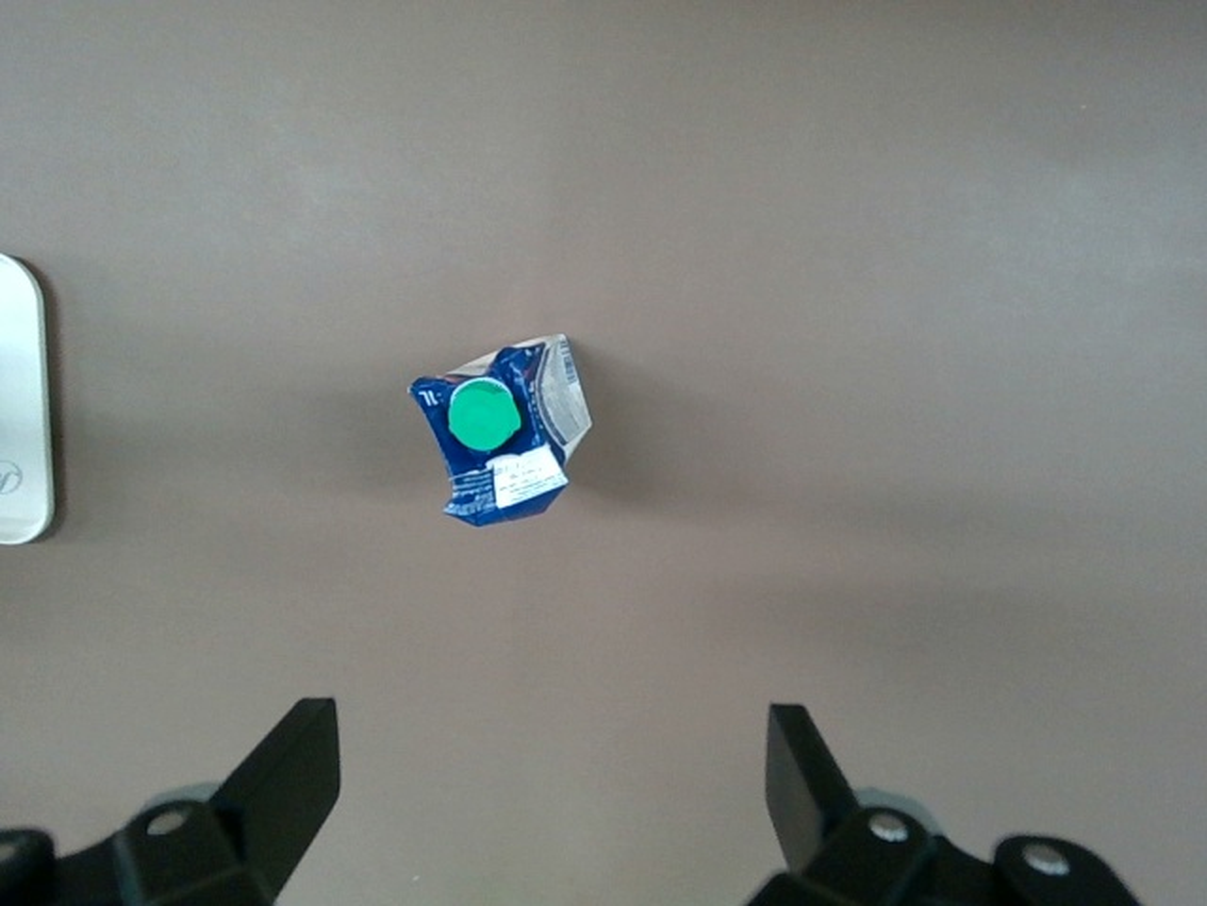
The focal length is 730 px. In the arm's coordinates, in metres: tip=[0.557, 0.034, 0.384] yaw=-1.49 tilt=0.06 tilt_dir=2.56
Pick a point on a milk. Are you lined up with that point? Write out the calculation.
Milk: at (496, 431)
Spot straight below the gripper: (608, 451)
Offset right in the picture ≈ -0.046 m
Offset up in the picture ≈ 0.042 m
Picture right, in the arm's axes = (cos(yaw), sin(yaw)) = (cos(-1.49), sin(-1.49)) = (0.081, -0.997)
Picture up, in the arm's axes = (-sin(yaw), cos(yaw)) = (0.997, 0.081)
Move = offset right * picture right + offset up * picture up = -0.046 * (0.081, -0.997) + 0.042 * (0.997, 0.081) = (0.038, 0.049) m
Goal = tip + move = (0.557, 0.034) + (0.038, 0.049) = (0.595, 0.083) m
Distance to move = sqrt(0.038^2 + 0.049^2) = 0.062 m
Lined up (within 0.02 m)? 0.062 >= 0.02, so no
